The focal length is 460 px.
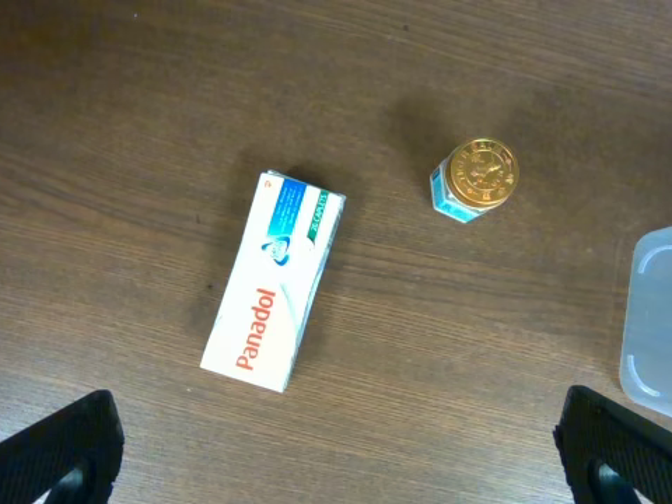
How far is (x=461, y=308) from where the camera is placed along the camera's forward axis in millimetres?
294

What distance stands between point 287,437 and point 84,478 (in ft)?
0.70

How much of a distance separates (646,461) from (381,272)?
0.751ft

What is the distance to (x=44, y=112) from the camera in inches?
11.95

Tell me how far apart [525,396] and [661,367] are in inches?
3.08

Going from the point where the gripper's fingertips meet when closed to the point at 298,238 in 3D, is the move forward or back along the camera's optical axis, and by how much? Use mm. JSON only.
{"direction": "forward", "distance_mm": 172}

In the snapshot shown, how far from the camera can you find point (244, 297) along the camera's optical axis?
0.861 feet

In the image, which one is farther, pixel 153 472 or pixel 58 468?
pixel 153 472

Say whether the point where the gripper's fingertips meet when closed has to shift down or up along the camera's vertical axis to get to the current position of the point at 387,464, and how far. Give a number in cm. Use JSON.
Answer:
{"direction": "down", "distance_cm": 9.9}

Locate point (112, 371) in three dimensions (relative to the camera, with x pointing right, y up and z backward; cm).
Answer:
(-14.0, -7.5, -28.6)

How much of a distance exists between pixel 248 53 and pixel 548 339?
277 millimetres

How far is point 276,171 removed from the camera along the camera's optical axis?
0.989ft

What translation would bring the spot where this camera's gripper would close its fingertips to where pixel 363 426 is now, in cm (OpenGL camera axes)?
(1.6, -7.6, -19.0)

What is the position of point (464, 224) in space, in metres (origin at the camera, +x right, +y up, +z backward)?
(0.085, 0.018, -0.300)

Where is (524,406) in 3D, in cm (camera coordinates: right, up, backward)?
(12.1, -9.9, -28.8)

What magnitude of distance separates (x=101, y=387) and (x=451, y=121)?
28.5cm

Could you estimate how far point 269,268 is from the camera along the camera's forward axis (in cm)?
26.4

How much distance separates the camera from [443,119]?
0.31 metres

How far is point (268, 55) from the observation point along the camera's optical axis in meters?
0.31

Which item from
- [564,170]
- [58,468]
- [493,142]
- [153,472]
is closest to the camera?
[58,468]

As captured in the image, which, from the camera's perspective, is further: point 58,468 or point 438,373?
point 438,373

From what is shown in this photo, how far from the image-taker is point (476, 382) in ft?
0.95

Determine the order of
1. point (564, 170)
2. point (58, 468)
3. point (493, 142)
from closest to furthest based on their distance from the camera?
point (58, 468)
point (493, 142)
point (564, 170)

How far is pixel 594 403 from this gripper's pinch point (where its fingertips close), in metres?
0.05

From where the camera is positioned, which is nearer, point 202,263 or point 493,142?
point 493,142

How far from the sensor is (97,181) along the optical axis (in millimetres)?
299

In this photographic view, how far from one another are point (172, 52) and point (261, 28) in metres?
0.06
